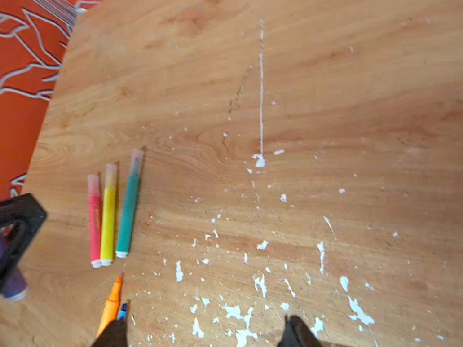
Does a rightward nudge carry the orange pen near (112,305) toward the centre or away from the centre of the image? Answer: toward the centre
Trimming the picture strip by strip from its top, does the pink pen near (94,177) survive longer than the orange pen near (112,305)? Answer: no
